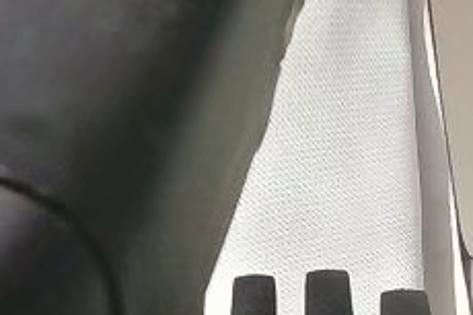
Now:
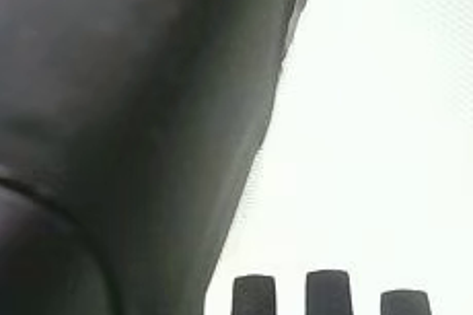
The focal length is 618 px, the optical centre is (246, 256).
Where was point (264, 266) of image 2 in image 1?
out of view
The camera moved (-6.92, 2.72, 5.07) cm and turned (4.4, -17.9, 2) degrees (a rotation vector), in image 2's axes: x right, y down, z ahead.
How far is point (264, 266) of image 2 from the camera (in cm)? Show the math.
In image 1: out of view, so can't triangulate
Estimated depth ≈ 45.7 cm
